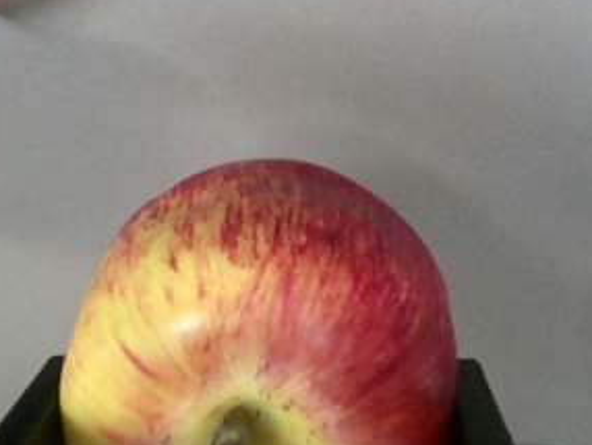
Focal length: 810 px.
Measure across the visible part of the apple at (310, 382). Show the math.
Real span: about 6.5 cm
Edges: (67, 357), (454, 397)
Span in pixels = sqrt((454 - 67)^2 + (397 - 357)^2) = 389 px
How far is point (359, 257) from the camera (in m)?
0.129
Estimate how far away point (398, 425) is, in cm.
12.6
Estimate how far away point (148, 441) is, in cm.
12.3
